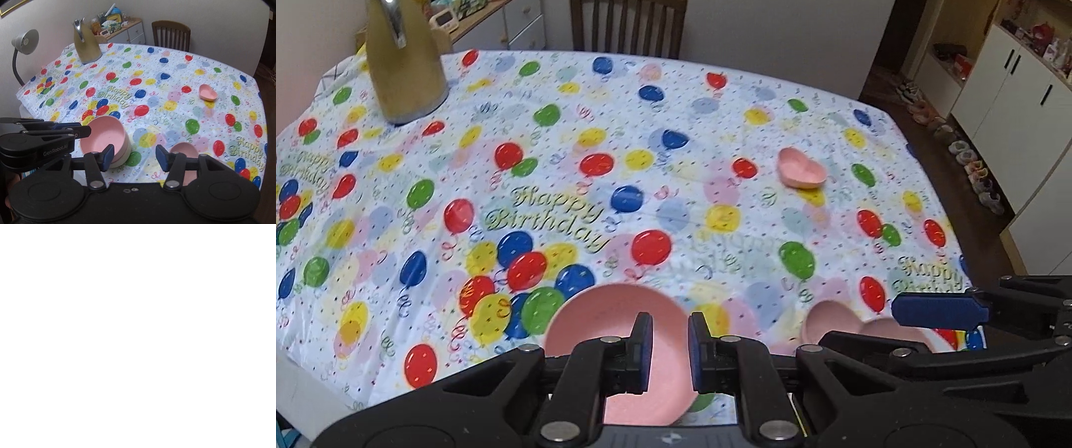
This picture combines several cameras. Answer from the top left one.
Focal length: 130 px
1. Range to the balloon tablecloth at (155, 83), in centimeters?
47.9 centimeters.
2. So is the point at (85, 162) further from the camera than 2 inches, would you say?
Yes.
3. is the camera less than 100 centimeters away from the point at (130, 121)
Yes.
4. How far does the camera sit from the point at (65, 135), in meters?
0.113 meters.
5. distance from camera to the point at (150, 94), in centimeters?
44.8 centimeters.
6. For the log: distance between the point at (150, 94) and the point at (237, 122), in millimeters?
325 millimeters.
